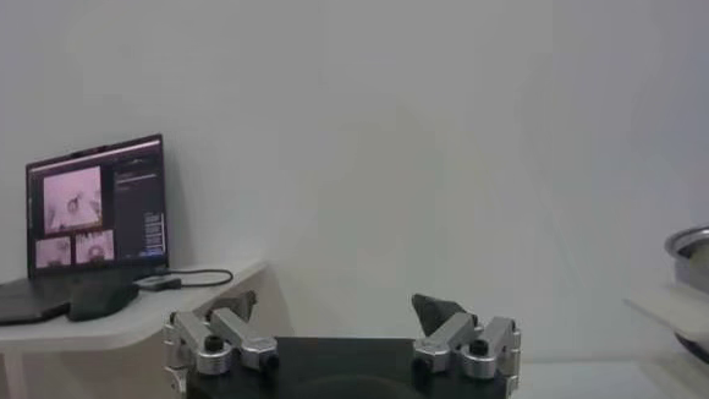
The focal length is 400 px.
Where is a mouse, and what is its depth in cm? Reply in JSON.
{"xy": [99, 300], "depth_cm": 46.5}
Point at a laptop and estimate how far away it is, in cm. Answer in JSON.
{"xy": [95, 189], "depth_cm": 77.0}
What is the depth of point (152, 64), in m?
0.768
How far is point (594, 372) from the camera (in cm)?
54.3
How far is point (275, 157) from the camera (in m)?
0.702
